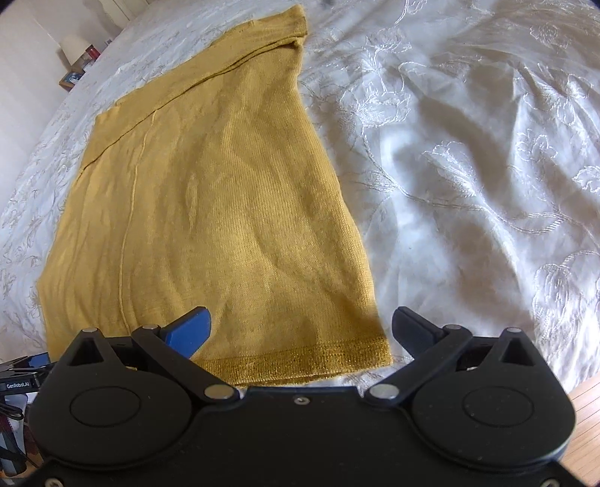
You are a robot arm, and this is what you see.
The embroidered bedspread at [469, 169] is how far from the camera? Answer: 5.9 inches or so.
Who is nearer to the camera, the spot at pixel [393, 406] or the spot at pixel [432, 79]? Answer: The closer one is the spot at pixel [393, 406].
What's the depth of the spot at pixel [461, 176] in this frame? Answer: It's about 5.9 inches away.
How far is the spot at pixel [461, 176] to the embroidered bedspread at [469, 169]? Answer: roughly 0.4 inches
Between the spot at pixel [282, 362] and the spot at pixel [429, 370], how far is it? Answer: Close to 4.1 inches.
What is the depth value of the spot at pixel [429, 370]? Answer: Around 2.5 inches.
